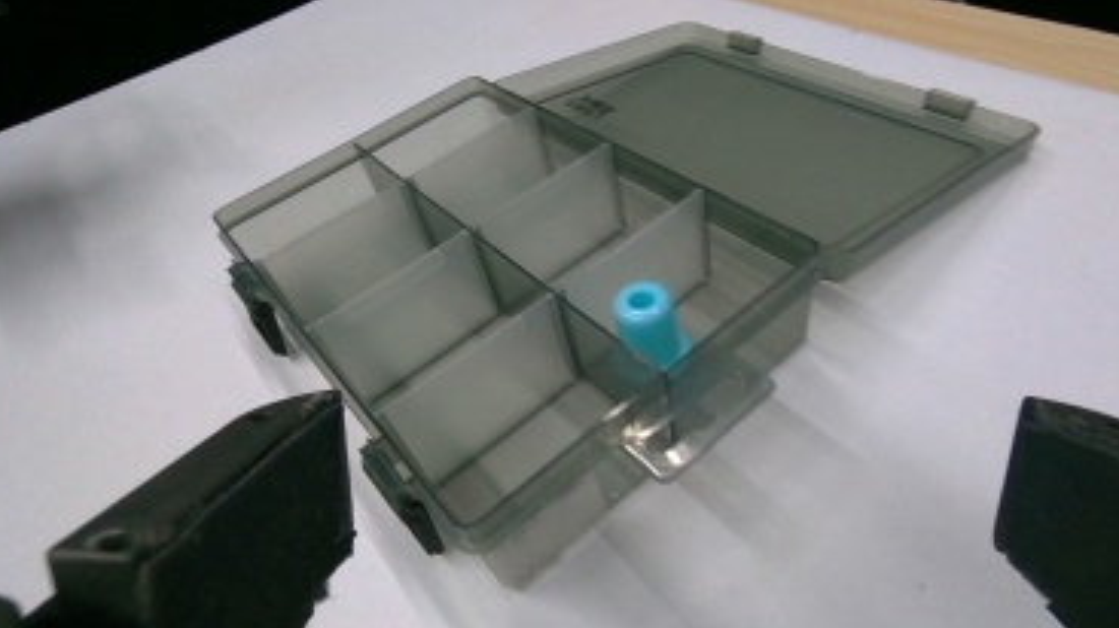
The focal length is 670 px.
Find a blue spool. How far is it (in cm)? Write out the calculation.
Position in the image: (647, 327)
Opposite edges: (623, 337), (676, 314)
Size in the image = sqrt((676 - 623)**2 + (337 - 314)**2) = 58 px
True size ~ 1.7 cm
Distance = focal length * true size / size in the image = 670 * 1.7 / 58 = 19.6 cm
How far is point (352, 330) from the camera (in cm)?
21.7
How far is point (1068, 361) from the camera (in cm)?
20.4
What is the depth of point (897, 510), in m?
0.18
